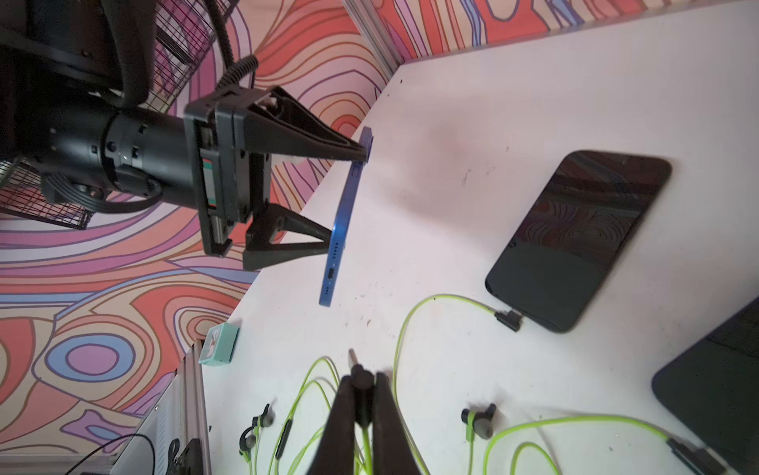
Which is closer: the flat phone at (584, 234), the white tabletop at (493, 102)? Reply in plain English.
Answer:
Going with the flat phone.
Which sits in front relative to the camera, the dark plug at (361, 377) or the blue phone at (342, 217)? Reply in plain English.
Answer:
The dark plug is in front.
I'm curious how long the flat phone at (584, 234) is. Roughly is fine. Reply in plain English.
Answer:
Probably 15 centimetres.
